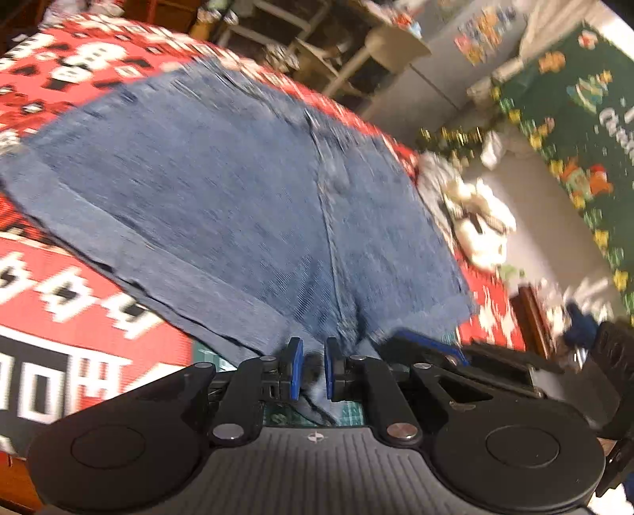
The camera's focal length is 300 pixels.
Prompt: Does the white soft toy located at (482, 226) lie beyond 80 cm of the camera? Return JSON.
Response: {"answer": false}

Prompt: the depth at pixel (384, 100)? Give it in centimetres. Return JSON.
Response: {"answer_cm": 145.6}

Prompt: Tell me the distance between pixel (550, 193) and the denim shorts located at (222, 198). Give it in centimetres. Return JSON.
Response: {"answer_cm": 146.5}

